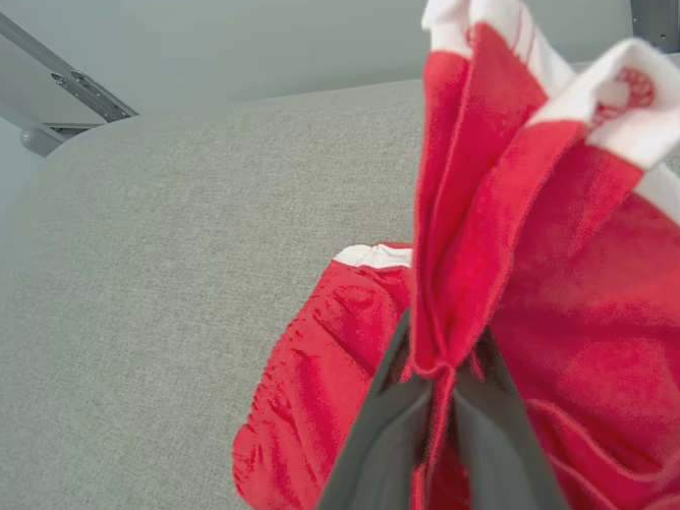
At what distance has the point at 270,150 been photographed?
1.240 feet

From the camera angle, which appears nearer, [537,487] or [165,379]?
[537,487]

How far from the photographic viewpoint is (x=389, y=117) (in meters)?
0.335

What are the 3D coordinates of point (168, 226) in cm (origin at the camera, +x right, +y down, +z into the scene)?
(-12.2, -2.0, 38.8)

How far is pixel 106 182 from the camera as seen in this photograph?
1.551ft

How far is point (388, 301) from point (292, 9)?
57.7cm

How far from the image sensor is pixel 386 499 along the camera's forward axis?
63 millimetres

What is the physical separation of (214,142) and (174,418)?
0.219 metres

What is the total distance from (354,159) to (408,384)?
25.8 centimetres

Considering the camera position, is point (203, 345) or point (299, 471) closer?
point (299, 471)

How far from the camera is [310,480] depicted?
0.193 m

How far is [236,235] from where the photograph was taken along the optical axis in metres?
0.342

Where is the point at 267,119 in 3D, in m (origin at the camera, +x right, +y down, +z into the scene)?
(-0.054, -0.103, 0.403)

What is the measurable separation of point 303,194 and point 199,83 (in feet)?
2.244

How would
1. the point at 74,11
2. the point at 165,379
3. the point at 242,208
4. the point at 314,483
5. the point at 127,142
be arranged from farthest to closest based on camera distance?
1. the point at 74,11
2. the point at 127,142
3. the point at 242,208
4. the point at 165,379
5. the point at 314,483

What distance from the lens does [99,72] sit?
1.000 m

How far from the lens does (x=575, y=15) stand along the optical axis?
519 mm

